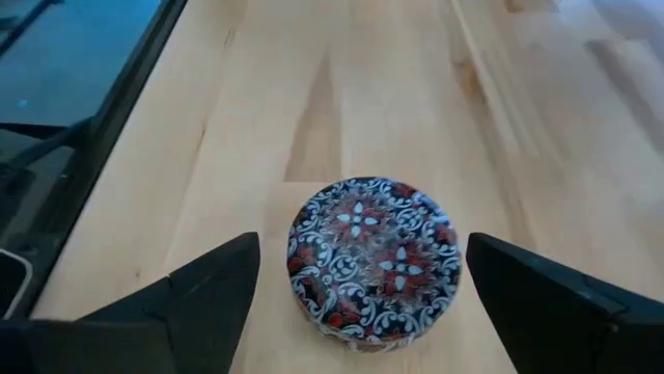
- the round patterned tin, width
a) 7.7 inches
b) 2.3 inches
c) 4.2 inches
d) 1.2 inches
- b
